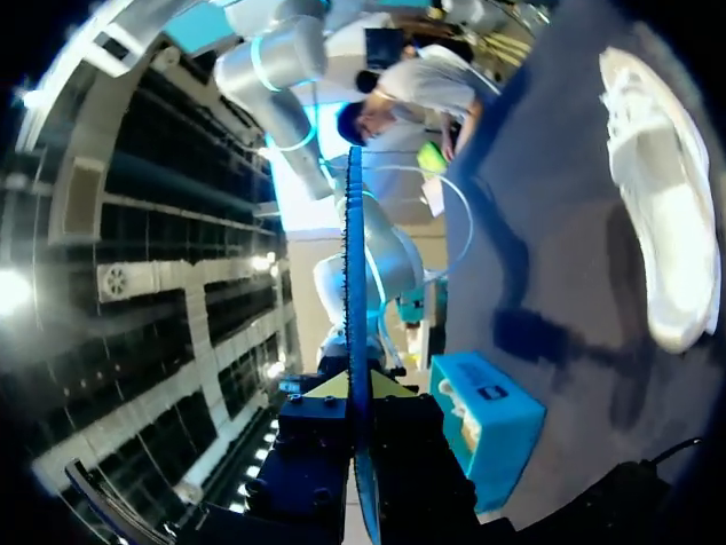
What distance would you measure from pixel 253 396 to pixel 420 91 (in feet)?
23.437

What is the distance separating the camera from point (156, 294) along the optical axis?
10.338 feet

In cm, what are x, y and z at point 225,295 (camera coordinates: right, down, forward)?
(-320.7, 52.8, 497.0)

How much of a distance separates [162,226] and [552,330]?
5053 mm

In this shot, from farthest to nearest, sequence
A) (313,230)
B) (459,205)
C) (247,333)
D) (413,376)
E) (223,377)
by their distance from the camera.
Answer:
(247,333)
(223,377)
(413,376)
(313,230)
(459,205)

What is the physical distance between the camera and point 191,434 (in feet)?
10.598

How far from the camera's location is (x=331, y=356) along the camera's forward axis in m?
0.237

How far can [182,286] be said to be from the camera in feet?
12.381

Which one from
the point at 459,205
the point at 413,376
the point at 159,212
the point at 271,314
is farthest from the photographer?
the point at 271,314

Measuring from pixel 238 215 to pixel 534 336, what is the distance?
6.272 meters

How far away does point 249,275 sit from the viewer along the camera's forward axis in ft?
18.939

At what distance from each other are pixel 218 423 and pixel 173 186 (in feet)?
17.194

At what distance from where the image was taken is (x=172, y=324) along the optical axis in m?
3.457

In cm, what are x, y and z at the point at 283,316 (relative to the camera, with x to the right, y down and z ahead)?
(-232.3, 128.0, 673.0)

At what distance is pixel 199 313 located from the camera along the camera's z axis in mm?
4169

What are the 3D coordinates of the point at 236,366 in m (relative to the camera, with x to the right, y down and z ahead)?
(-3.119, 2.310, 5.060)

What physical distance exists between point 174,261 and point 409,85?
15.616ft

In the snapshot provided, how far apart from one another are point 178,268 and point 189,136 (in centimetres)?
275.6

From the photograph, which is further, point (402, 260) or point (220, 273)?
point (220, 273)

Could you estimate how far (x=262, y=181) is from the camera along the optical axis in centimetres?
600.8

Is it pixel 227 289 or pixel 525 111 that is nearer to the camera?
pixel 525 111

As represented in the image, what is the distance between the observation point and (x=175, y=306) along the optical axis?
11.763ft

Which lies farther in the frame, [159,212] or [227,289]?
[227,289]
